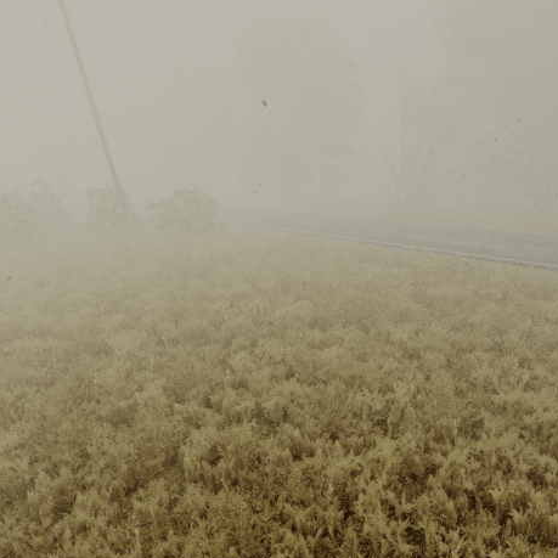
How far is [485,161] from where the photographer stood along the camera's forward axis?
28.8 meters

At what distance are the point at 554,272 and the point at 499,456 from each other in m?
10.8

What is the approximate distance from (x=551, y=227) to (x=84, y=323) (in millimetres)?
23321

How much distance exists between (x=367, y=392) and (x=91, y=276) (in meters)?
10.9

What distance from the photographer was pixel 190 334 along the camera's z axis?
8170 mm

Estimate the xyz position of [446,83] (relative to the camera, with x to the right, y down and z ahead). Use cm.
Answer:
(1233, -1425, 2900)

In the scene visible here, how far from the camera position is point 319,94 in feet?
109

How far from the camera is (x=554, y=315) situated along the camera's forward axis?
8452 mm

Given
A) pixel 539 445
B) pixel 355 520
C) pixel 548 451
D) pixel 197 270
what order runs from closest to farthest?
pixel 355 520
pixel 548 451
pixel 539 445
pixel 197 270

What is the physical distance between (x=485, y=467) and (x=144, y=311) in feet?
26.5

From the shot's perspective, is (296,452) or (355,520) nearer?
(355,520)

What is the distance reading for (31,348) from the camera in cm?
754

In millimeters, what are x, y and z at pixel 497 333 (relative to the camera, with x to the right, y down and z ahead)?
(4696, 1189, 8140)

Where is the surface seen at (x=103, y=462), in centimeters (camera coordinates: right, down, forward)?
(-202, 213, 445)

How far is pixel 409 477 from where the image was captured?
473 cm

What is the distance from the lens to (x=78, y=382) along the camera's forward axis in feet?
20.0

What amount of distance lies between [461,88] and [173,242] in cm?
2999

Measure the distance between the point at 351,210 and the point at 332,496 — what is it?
2929cm

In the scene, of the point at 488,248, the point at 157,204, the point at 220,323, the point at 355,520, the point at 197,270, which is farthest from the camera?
the point at 157,204

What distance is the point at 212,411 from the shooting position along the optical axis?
6.24 metres

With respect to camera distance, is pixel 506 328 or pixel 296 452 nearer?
pixel 296 452

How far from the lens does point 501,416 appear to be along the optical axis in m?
5.44

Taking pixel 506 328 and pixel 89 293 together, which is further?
pixel 89 293
